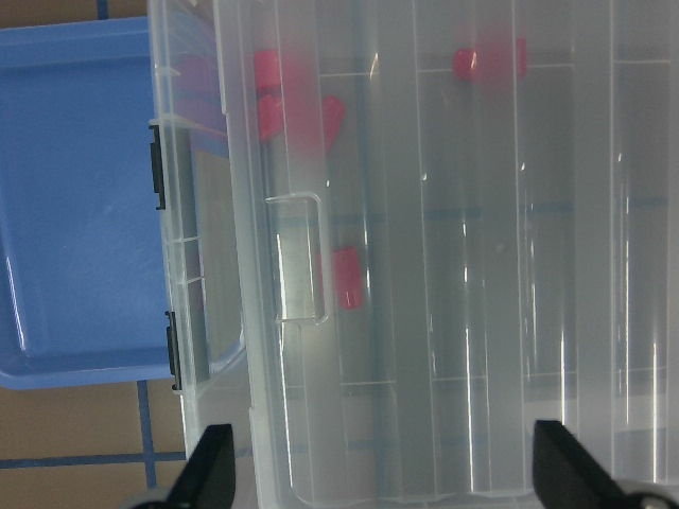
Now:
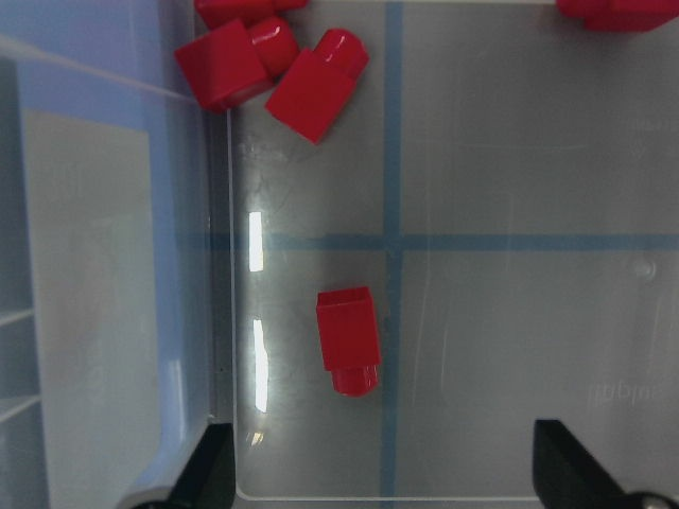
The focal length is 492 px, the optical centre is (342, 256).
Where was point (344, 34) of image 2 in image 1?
[332, 98]
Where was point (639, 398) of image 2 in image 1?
[529, 308]
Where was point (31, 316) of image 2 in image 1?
[196, 240]
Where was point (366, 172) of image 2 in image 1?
[349, 176]
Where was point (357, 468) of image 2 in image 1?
[354, 364]
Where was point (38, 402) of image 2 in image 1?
[200, 279]
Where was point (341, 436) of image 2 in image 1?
[343, 343]
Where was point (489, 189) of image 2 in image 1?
[423, 182]
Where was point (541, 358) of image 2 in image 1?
[465, 286]
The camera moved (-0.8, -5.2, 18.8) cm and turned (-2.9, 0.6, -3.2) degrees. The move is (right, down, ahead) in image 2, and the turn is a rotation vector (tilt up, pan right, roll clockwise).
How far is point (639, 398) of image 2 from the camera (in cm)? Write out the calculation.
Same point in image 1: (529, 308)
Lens distortion: small
With the camera's turn undone = (529, 308) rotated by (2.9, -0.6, 3.2) degrees = (520, 293)
Disparity in x = 520 − 639 = -119 px
Pixels from centre = 520 − 342 = 178 px
Depth = (focal length × move right − pixels from centre × move ahead) ÷ disparity = (492 × (-0.8) − 178 × 18.8) ÷ (-119) = (-393.6 − 3346.4) ÷ (-119) = -3740 ÷ (-119) = 31.4 cm
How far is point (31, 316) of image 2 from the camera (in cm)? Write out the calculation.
Same point in image 1: (196, 240)
Lens distortion: small
With the camera's turn undone = (196, 240) rotated by (2.9, -0.6, 3.2) degrees = (192, 207)
Disparity in x = 192 − 31 = 161 px
Pixels from centre = 192 − 342 = -150 px
Depth = (focal length × move right − pixels from centre × move ahead) ÷ disparity = (492 × (-0.8) − (-150) × 18.8) ÷ 161 = (-393.6 − (-2820)) ÷ 161 = 2426.4 ÷ 161 = 15.1 cm
